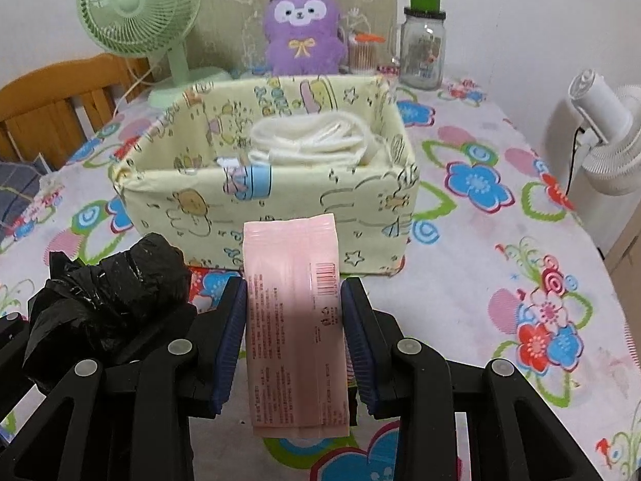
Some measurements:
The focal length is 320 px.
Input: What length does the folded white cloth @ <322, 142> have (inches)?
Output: Approx. 2.9 in
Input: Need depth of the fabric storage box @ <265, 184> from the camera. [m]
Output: Approx. 0.171 m
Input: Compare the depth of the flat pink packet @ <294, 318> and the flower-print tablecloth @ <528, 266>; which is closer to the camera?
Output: The flat pink packet
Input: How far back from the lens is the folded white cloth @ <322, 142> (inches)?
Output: Approx. 6.8 in
